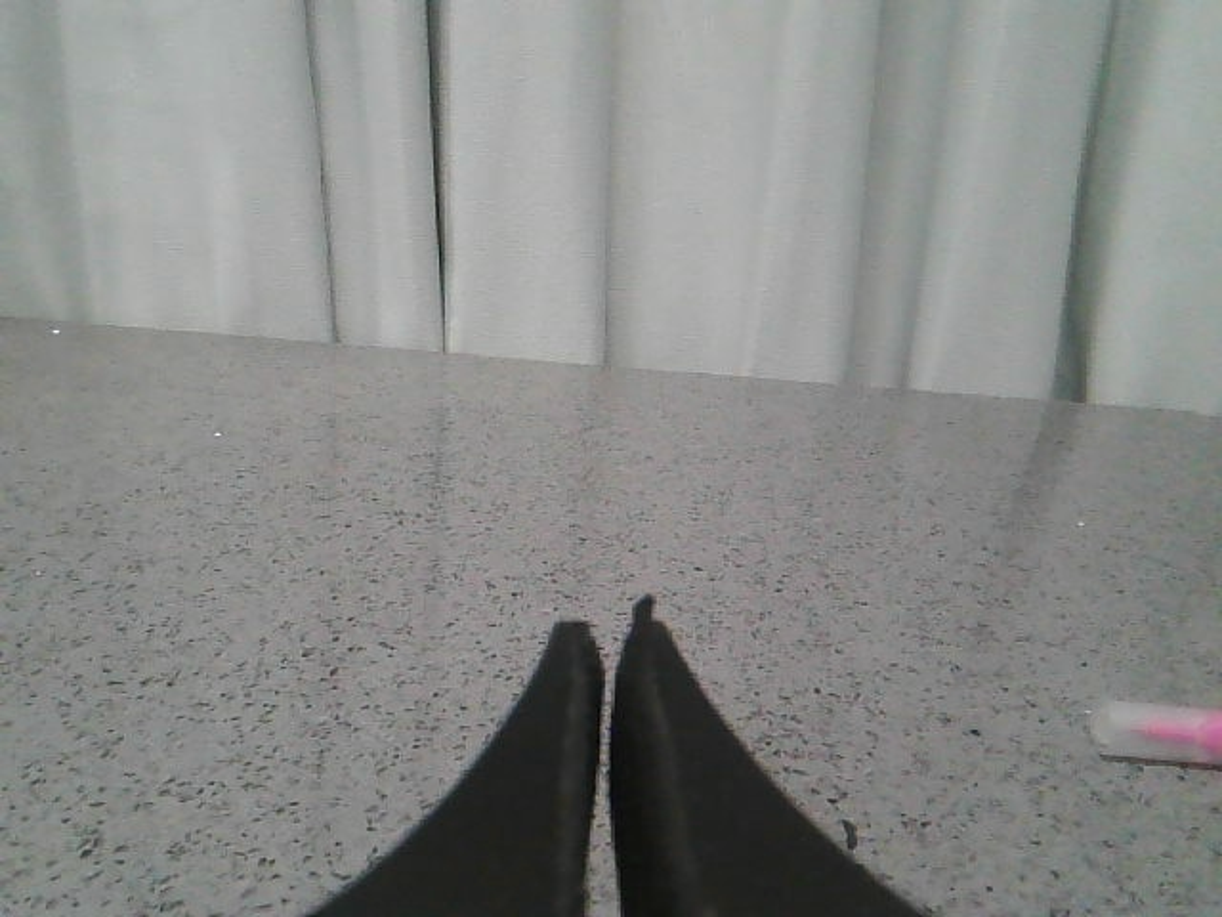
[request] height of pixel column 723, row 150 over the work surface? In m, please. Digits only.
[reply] 0.142
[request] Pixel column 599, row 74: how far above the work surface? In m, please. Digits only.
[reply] 0.182
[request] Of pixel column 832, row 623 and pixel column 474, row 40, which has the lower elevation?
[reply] pixel column 832, row 623
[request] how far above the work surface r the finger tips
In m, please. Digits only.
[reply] 0.103
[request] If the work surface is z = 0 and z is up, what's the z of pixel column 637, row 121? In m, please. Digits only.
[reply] 0.155
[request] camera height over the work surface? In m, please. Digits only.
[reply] 0.173
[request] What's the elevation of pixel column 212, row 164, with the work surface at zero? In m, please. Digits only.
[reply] 0.112
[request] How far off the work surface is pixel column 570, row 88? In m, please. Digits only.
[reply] 0.173
